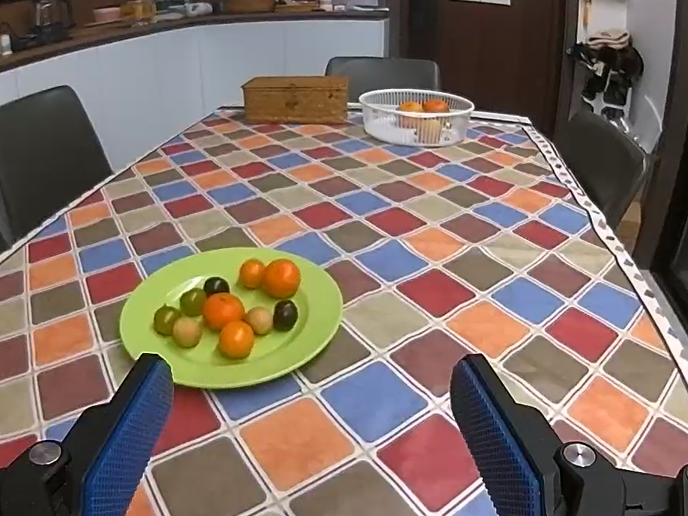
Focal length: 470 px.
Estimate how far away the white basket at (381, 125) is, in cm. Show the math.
Physical size ≈ 23.9 cm
Edges: (361, 116), (471, 116)
Size in the image = 471 − 361 = 110 px
Depth = focal length × physical size ÷ size in the image = 470 × 23.9 ÷ 110 = 102.1 cm
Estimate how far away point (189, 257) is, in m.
0.530
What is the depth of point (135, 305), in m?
0.452
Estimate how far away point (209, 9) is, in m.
2.123
